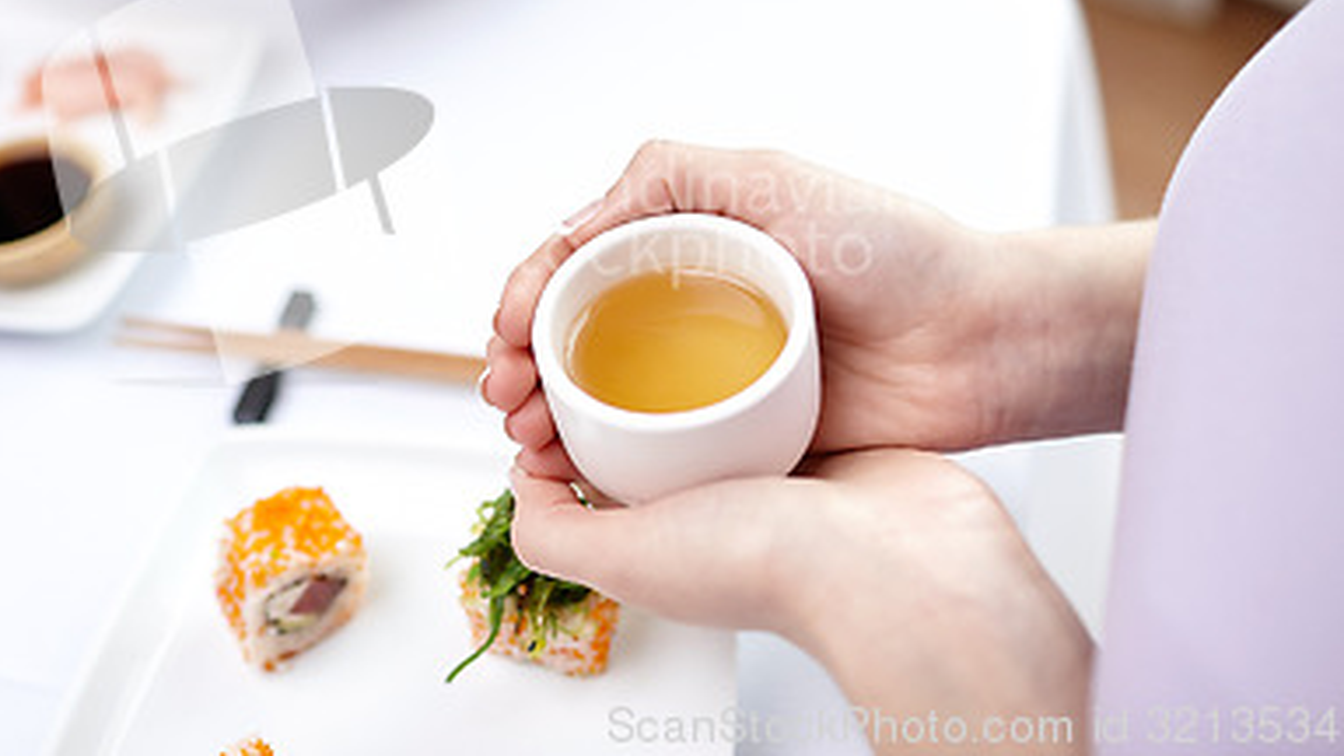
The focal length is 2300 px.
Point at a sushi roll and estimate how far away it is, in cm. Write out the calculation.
Location: (530, 607)
Edges: (463, 547), (603, 670)
Size in pixels = √((603 − 463)² + (670 − 547)²) = 186 px
True size ≈ 4.9 cm
Depth = focal length × true size / size in pixels = 2300 × 4.9 / 186 = 60.6 cm
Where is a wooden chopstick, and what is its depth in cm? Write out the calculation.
Location: (302, 351)
Edges: (120, 334), (481, 369)
Size in pixels = √((481 − 120)² + (369 − 334)²) = 363 px
True size ≈ 10.8 cm
Depth = focal length × true size / size in pixels = 2300 × 10.8 / 363 = 68.4 cm
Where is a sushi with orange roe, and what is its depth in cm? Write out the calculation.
Location: (288, 575)
Edges: (257, 666), (316, 491)
Size in pixels = √((316 − 257)² + (666 − 491)²) = 185 px
True size ≈ 5.0 cm
Depth = focal length × true size / size in pixels = 2300 × 5.0 / 185 = 62.2 cm
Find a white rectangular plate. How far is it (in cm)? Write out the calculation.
Location: (376, 649)
Edges: (117, 614), (733, 656)
Size in pixels = √((733 − 117)² + (656 − 614)²) = 617 px
True size ≈ 16.7 cm
Depth = focal length × true size / size in pixels = 2300 × 16.7 / 617 = 62.3 cm
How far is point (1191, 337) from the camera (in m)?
0.52
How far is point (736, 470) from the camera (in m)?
0.57
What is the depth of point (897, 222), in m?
0.62
